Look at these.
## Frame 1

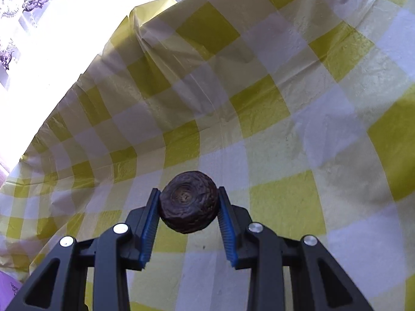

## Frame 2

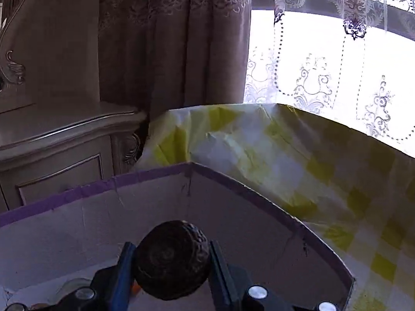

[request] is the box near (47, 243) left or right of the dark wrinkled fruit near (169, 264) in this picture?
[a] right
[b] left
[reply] b
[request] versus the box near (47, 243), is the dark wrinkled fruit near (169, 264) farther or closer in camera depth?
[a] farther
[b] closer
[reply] b
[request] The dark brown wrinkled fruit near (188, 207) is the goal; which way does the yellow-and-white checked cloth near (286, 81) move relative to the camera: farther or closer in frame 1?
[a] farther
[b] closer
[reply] b
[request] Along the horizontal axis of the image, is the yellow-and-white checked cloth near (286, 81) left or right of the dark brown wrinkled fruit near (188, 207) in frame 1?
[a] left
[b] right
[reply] b
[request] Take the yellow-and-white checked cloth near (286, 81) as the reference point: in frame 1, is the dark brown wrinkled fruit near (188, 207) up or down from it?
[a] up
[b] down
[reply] b
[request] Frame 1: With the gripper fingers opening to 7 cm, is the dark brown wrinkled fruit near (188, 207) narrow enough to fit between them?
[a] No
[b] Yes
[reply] b
